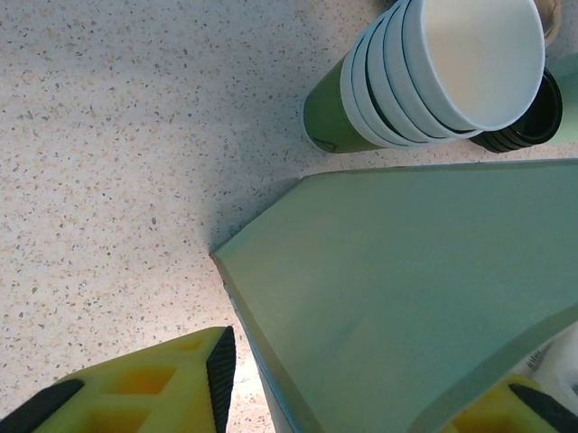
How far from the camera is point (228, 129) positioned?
0.991 ft

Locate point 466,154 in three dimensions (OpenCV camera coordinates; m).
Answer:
(0.205, -0.071, 0.404)

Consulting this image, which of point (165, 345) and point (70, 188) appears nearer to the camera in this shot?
point (165, 345)

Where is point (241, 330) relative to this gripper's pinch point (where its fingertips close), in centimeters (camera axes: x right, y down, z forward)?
(-4.3, 6.6, 21.5)

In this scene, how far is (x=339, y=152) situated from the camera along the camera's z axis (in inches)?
11.84

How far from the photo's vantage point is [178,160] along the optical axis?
0.941ft

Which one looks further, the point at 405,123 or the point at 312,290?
the point at 405,123

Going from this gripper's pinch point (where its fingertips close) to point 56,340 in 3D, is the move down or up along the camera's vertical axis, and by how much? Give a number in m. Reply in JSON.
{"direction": "down", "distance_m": 0.058}

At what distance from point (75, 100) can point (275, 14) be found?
184 mm

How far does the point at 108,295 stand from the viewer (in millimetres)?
269

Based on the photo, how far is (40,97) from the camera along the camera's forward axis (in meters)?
0.251

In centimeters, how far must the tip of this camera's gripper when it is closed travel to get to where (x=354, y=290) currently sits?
2.2

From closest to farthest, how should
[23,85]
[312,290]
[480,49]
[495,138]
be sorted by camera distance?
[312,290], [480,49], [23,85], [495,138]

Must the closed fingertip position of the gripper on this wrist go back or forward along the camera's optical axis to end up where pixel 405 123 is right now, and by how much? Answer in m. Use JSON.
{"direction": "forward", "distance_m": 0.104}

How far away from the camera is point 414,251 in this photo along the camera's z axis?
9.7cm

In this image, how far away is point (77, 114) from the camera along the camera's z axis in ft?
0.853

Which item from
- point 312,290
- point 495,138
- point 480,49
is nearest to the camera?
point 312,290

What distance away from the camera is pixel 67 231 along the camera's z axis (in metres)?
0.258

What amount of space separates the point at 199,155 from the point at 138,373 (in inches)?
9.54

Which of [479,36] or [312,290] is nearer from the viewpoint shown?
[312,290]

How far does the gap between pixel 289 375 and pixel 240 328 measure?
0.240 m

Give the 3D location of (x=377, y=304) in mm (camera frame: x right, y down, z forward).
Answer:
(21, 22, 85)

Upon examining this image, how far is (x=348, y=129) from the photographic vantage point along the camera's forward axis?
246 mm

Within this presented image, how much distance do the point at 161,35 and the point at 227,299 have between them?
22.5 cm

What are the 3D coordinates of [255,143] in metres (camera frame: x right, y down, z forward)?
(-0.030, -0.064, 0.311)

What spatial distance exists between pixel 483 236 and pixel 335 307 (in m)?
0.041

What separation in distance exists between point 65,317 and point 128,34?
8.74 inches
